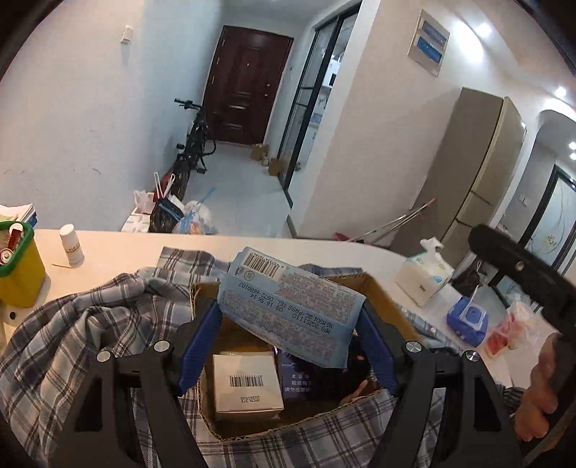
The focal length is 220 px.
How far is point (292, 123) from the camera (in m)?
2.430
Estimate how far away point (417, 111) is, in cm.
118.2
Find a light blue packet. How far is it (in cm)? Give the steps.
Location: (288, 307)
Edges: (274, 345), (305, 270)
Size in pixels = sqrt((305 - 274)^2 + (345 - 270)^2) = 81 px
Physical size ≈ 4.1 cm
Depth = focal length * physical size / size in pixels = 220 * 4.1 / 81 = 11.1 cm
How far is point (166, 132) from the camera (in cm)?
166.3
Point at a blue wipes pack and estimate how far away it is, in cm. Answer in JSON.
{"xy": [468, 320], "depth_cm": 34.3}
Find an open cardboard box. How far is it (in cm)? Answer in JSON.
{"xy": [381, 292], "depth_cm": 24.4}
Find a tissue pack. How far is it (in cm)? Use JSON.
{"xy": [423, 277], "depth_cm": 37.3}
